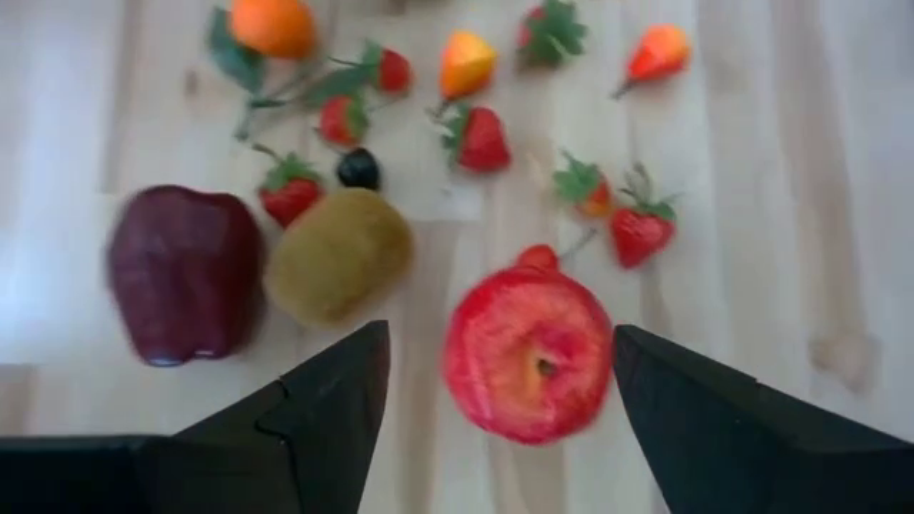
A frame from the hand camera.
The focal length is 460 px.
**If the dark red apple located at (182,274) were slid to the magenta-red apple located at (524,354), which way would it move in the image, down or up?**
down

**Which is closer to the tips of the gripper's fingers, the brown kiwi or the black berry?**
the brown kiwi

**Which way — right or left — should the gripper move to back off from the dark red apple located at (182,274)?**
right

